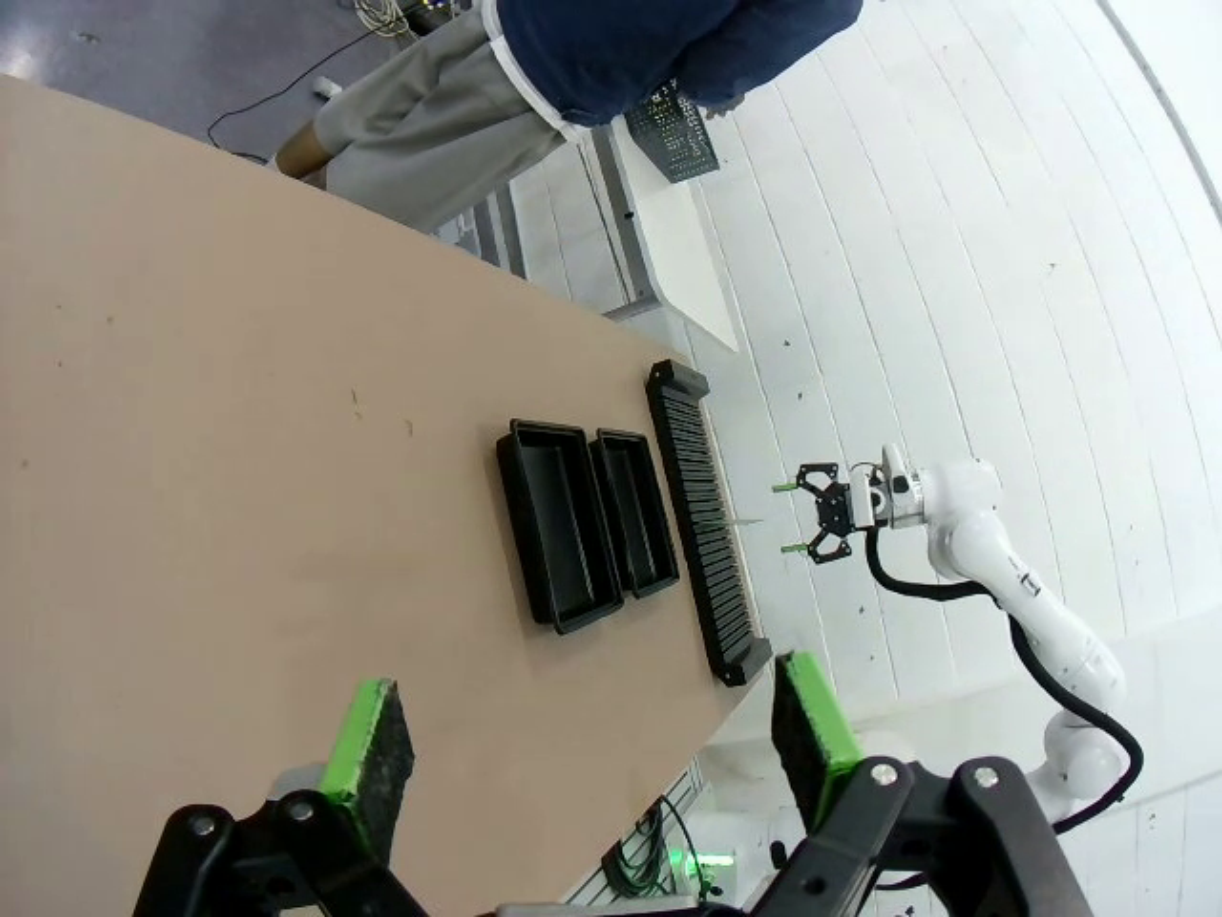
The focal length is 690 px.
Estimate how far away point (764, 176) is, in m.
2.139
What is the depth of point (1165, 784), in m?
1.394
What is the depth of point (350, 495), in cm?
43.0
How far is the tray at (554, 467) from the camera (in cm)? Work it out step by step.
Physical size ≈ 18.8 cm
Edge pixels: (536, 423), (581, 625)
Size in the image = √((581 − 536)² + (625 − 423)²) = 207 px
Depth = focal length × physical size / size in the image = 690 × 18.8 / 207 = 62.7 cm
